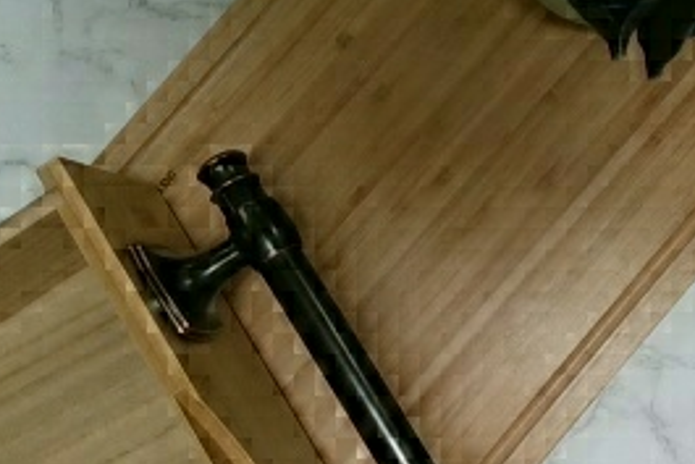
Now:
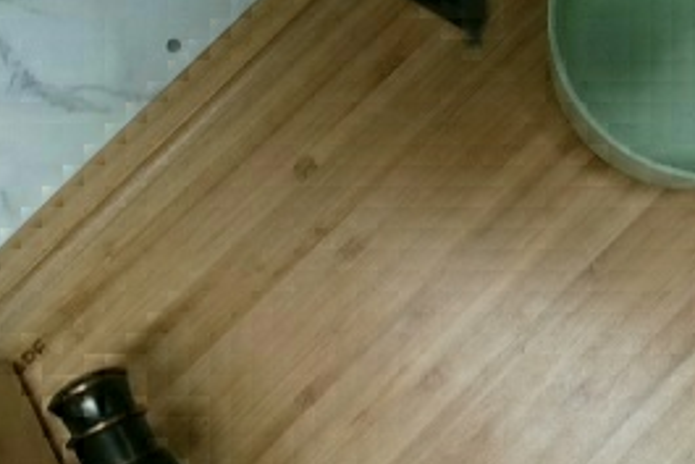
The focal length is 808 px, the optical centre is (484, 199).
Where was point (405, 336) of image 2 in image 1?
[423, 149]
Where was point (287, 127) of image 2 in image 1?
[329, 12]
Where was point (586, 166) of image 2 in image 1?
[543, 20]
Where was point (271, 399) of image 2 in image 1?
[334, 199]
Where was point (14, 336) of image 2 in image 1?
[155, 167]
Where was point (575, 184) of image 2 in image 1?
[534, 37]
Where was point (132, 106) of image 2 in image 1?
[217, 12]
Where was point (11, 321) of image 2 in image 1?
[152, 157]
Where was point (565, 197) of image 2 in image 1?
[528, 44]
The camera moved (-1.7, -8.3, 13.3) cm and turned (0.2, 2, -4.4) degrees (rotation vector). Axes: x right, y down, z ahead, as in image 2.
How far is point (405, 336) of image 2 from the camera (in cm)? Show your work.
In image 1: (423, 149)
Lens distortion: small
With the camera's turn undone = (423, 149) rotated by (-0.2, -2, 4.4) degrees = (399, 146)
Parallax in y = 146 - 336 = -190 px
Pixels from centre = 146 - 199 = -53 px
Depth = (focal length × move down - pixels from centre × move ahead) / parallax = (808 × (-8.3) - (-53) × 13.3) / (-190) = (-6706.4 - (-704.9)) / (-190) = -6001.5 / (-190) = 31.6 cm
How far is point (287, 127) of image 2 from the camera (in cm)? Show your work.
In image 1: (329, 12)
Lens distortion: small
With the camera's turn undone = (329, 12) rotated by (-0.2, -2, 4.4) degrees = (315, 1)
Parallax in y = 1 - 127 = -126 px
Pixels from centre = 1 - 199 = -198 px
Depth = (focal length × move down - pixels from centre × move ahead) / parallax = (808 × (-8.3) - (-198) × 13.3) / (-126) = (-6706.4 - (-2633.4)) / (-126) = -4073 / (-126) = 32.3 cm
